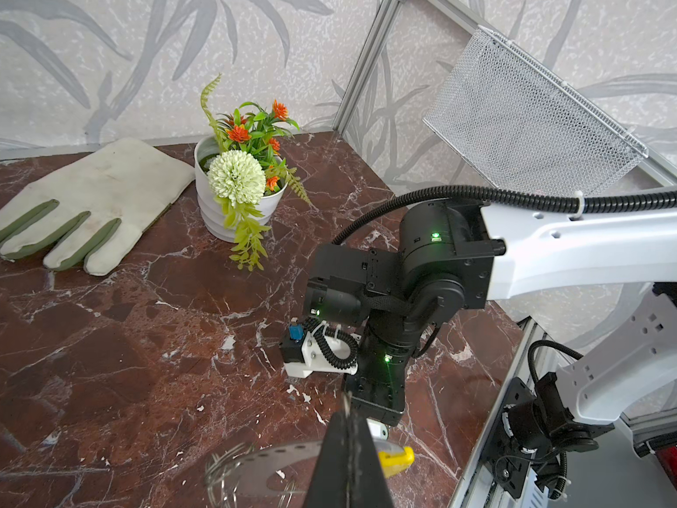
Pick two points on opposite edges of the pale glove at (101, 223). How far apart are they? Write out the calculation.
Real size ≈ 15.2 cm
Endpoints: (55, 171), (127, 252)
Size in the image = √((127 − 55)² + (252 − 171)²) = 108 px
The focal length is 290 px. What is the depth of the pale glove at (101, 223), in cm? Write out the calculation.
Distance = focal length × real size ÷ size in the image = 290 × 15.2 ÷ 108 = 40.8 cm
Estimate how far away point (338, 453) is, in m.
0.074
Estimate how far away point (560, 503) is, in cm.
46.6
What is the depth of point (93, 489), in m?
0.268
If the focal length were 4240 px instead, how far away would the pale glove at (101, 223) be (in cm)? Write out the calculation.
Distance = focal length × real size ÷ size in the image = 4240 × 15.2 ÷ 108 = 596.7 cm
